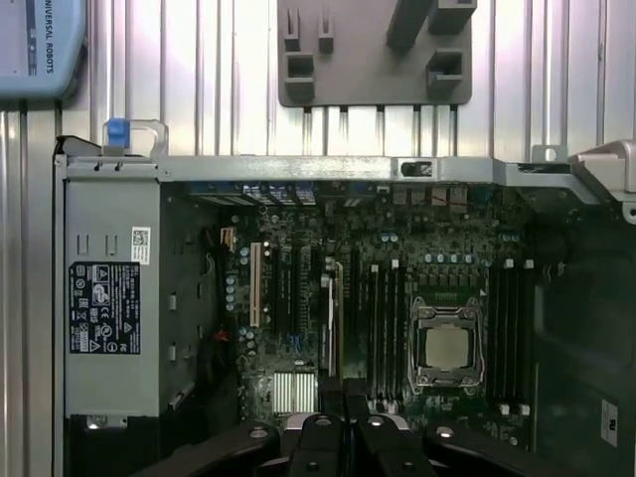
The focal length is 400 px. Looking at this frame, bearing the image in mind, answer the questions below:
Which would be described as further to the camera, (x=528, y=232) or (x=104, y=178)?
(x=528, y=232)

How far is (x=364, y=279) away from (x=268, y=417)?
175mm

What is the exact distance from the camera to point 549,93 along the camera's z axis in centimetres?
42.2

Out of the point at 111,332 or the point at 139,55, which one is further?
the point at 139,55

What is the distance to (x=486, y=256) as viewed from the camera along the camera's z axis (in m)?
0.408

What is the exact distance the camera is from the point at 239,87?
1.415ft

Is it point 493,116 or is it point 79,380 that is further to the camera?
point 493,116

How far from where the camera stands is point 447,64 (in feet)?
1.293

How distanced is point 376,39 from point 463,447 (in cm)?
42.0

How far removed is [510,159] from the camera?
0.424 metres

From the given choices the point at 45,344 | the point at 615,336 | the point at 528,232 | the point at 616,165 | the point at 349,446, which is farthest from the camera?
the point at 45,344

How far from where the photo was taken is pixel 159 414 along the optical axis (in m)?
0.272

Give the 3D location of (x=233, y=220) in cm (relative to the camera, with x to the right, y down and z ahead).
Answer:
(-8.7, -2.5, 41.3)

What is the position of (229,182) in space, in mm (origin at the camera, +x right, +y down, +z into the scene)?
(-61, -43, 274)

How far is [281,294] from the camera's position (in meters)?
0.413

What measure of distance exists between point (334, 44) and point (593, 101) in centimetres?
28.7

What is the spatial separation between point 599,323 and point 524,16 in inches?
13.02

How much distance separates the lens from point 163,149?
0.294 m

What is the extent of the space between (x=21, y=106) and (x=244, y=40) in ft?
0.859

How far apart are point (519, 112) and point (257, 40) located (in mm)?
296

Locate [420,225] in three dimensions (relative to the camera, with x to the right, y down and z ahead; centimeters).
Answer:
(10.8, -2.0, 40.9)

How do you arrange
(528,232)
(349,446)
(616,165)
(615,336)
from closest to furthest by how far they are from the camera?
(349,446) → (616,165) → (615,336) → (528,232)

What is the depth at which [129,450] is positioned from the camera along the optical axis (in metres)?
0.271
